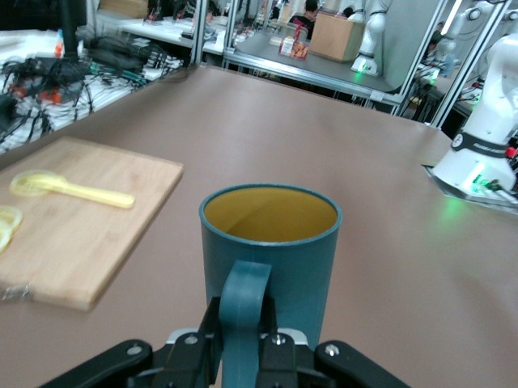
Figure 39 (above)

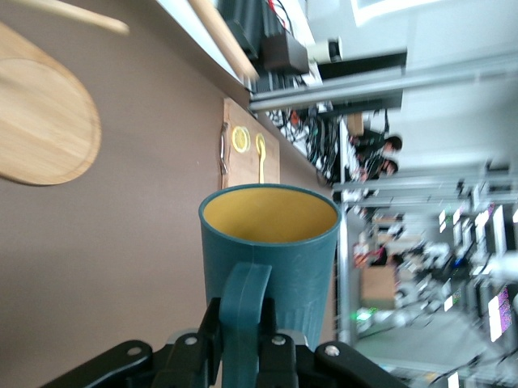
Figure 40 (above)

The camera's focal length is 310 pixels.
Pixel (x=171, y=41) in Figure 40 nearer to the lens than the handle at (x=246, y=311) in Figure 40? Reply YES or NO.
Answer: NO.
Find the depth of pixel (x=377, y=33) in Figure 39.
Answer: About 87.0 inches.
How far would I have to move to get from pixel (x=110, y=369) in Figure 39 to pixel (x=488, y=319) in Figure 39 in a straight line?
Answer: About 21.5 inches.
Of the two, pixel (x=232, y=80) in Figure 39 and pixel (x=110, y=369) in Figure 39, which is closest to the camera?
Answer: Pixel (x=110, y=369) in Figure 39.
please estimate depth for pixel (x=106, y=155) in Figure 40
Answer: About 15.9 inches.
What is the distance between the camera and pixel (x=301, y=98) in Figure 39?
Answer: About 52.2 inches.
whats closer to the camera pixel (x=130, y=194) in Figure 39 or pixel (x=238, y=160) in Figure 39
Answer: Pixel (x=130, y=194) in Figure 39.
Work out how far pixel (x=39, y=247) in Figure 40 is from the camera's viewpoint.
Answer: About 12.7 inches.
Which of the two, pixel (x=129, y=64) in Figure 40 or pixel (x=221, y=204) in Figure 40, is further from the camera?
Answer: Pixel (x=129, y=64) in Figure 40.
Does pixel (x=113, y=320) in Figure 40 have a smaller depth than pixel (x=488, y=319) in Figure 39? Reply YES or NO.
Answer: YES.
